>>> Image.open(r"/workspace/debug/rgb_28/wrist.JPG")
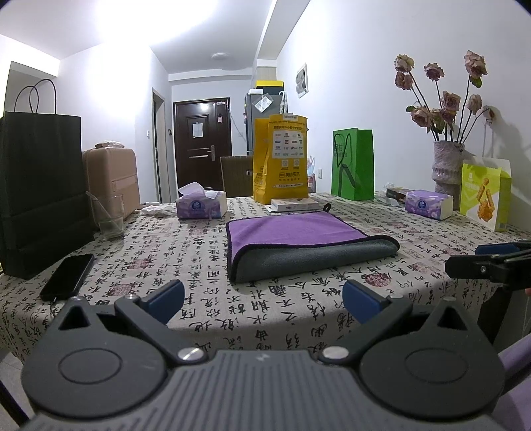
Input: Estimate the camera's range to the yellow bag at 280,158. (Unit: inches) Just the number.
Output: 31.7
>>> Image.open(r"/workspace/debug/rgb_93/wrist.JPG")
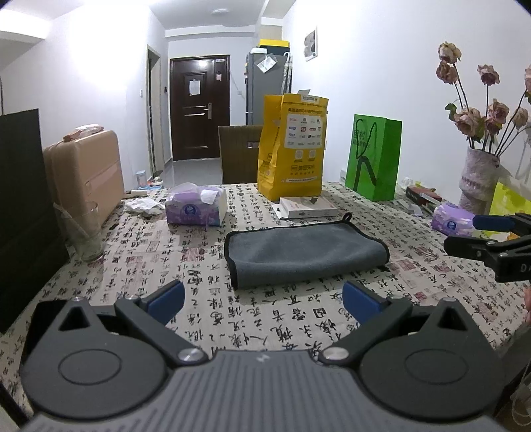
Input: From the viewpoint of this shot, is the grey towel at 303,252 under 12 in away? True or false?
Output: false
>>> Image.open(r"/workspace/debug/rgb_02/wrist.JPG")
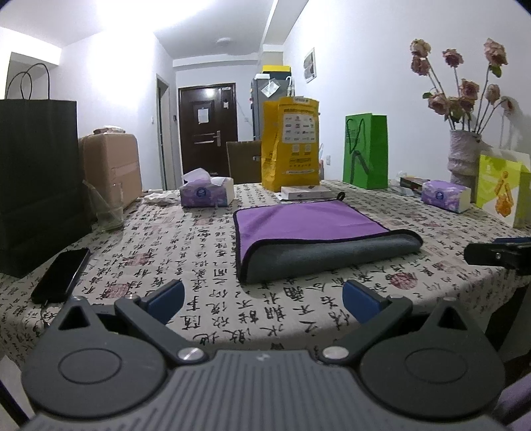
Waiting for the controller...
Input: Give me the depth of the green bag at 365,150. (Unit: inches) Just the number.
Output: 31.2
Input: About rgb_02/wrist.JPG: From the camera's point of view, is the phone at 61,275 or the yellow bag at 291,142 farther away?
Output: yellow bag
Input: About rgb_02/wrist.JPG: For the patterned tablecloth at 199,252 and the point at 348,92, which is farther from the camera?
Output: point at 348,92
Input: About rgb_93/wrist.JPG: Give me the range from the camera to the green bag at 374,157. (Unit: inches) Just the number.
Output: 28.2
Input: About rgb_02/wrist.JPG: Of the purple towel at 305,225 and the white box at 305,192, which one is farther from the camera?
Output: white box
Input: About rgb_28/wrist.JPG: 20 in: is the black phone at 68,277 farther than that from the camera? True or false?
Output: false
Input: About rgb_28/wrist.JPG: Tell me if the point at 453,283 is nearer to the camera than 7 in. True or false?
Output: false
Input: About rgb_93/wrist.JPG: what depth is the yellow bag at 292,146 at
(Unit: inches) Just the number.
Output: 25.3
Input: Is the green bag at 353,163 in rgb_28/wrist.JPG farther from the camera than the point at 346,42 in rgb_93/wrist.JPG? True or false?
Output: false
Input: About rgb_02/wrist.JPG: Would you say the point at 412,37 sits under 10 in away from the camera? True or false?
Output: false
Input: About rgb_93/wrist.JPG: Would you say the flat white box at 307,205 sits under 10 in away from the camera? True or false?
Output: false
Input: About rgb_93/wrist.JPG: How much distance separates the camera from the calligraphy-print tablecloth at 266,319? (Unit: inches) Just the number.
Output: 12.7
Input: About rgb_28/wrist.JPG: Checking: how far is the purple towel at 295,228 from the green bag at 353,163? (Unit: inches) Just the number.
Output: 17.5
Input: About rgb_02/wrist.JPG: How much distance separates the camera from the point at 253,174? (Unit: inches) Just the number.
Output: 59.1
